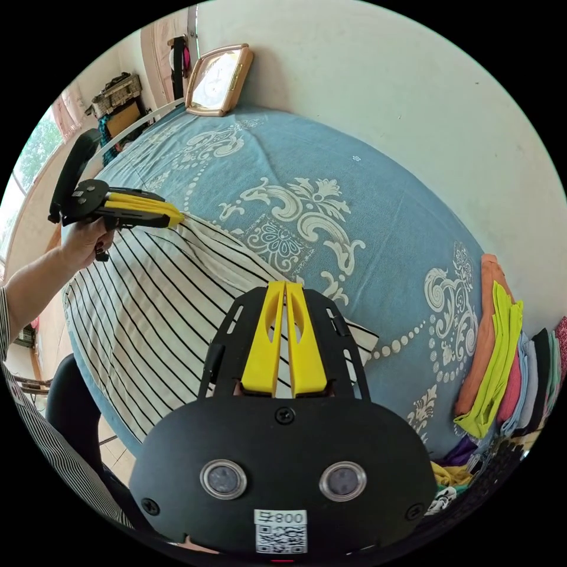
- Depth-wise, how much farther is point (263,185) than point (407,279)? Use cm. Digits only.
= 4.4
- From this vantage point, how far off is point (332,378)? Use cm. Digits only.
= 6.2
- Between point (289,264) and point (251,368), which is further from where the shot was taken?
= point (289,264)
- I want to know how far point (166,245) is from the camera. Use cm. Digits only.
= 24.3
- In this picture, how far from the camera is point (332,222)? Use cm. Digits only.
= 27.4
